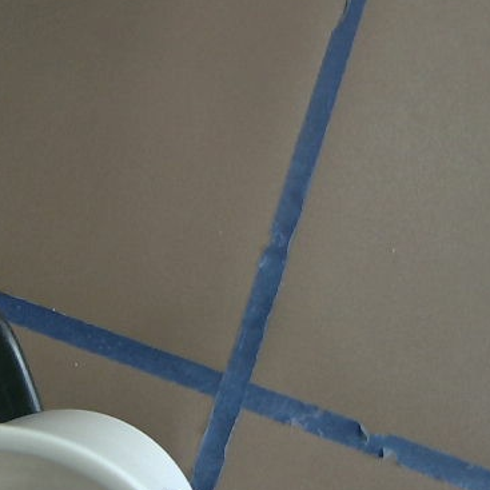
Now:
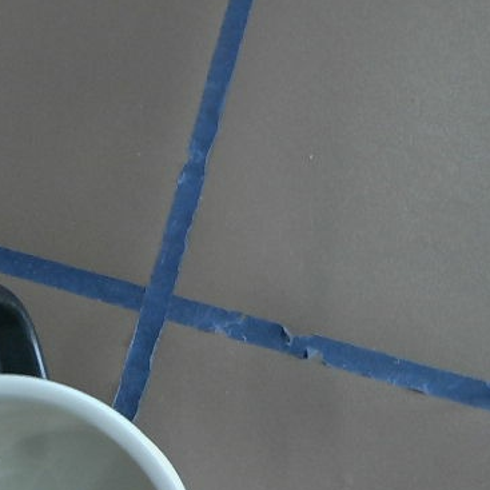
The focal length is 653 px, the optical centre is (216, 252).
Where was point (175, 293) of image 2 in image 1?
[252, 380]
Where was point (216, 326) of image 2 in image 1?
[293, 418]
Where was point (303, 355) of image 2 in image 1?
[378, 455]
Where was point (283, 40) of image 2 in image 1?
[370, 124]
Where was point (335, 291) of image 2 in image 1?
[412, 391]
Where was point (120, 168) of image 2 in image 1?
[202, 246]
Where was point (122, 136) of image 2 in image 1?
[204, 212]
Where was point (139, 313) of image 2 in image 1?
[215, 399]
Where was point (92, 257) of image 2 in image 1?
[171, 337]
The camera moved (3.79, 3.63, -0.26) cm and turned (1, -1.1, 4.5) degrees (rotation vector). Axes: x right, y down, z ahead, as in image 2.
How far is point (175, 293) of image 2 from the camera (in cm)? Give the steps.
Match in image 1: (252, 380)
Lens distortion: small
Without the rotation = (252, 380) rotated by (-1, 1.1, -4.5) degrees = (275, 388)
Shift in x = 275 - 175 = 100 px
Pixels from centre = 275 - 216 = 59 px
Depth = (focal length * move right - pixels from centre * move ahead) / shift = (653 * 3.79 - 59 * (-0.26)) / 100 = (2474.87 - (-15.34)) / 100 = 2490.21 / 100 = 24.9 cm
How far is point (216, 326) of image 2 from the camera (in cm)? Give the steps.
Match in image 1: (293, 418)
Lens distortion: small
Without the rotation = (293, 418) rotated by (-1, 1.1, -4.5) degrees = (319, 424)
Shift in x = 319 - 216 = 103 px
Pixels from centre = 319 - 216 = 103 px
Depth = (focal length * move right - pixels from centre * move ahead) / shift = (653 * 3.79 - 103 * (-0.26)) / 103 = (2474.87 - (-26.78)) / 103 = 2501.65 / 103 = 24.3 cm
